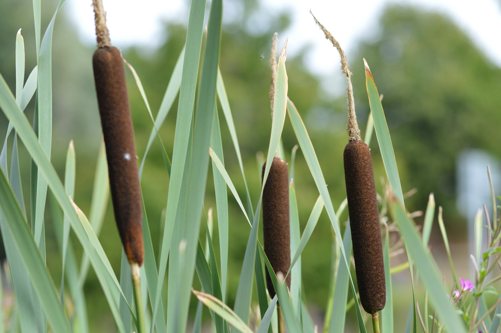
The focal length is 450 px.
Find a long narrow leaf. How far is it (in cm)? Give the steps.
Location: (272, 149)
Endpoints: (240, 315), (286, 41)
Apparent span = √((286 - 240)² + (315 - 41)²) = 278 px
Real span ≈ 23.4 cm
Distance = focal length × real span / apparent span = 450 × 23.4 / 278 = 37.9 cm
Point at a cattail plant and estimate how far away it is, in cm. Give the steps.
Location: (361, 206)
Endpoints: (314, 16), (377, 331)
Apparent span = √((377 - 314)² + (331 - 16)²) = 321 px
Real span ≈ 27.6 cm
Distance = focal length × real span / apparent span = 450 × 27.6 / 321 = 38.7 cm
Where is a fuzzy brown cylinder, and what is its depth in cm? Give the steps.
Location: (119, 149)
Endpoints: (105, 46), (136, 263)
Apparent span = √((136 - 105)² + (263 - 46)²) = 219 px
Real span ≈ 15.1 cm
Distance = focal length × real span / apparent span = 450 × 15.1 / 219 = 31.0 cm
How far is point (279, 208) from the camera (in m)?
0.483
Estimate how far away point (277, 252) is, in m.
0.474
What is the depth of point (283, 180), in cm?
48.2
